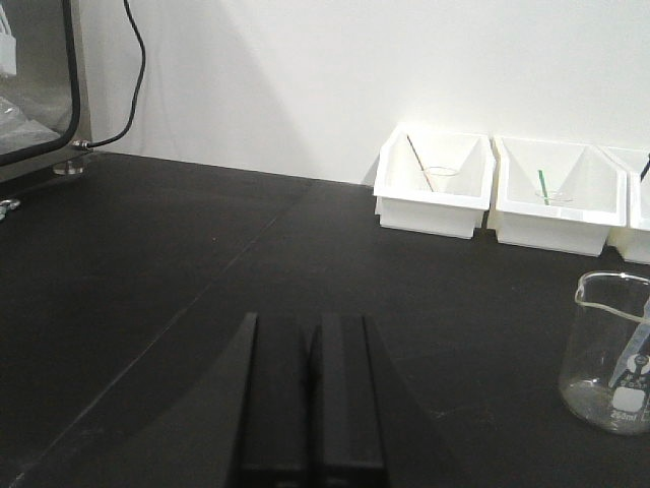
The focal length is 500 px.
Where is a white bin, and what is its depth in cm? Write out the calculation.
Position in the image: (443, 198)
Edge pixels: (377, 172), (491, 188)
Span in the image = sqrt((491 - 377)^2 + (188 - 172)^2) = 115 px
Physical span: about 15.1 cm
Distance = focal length * physical span / span in the image = 500 * 15.1 / 115 = 65.7 cm
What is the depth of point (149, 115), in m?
0.98
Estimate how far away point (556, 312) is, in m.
0.52
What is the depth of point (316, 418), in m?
0.08
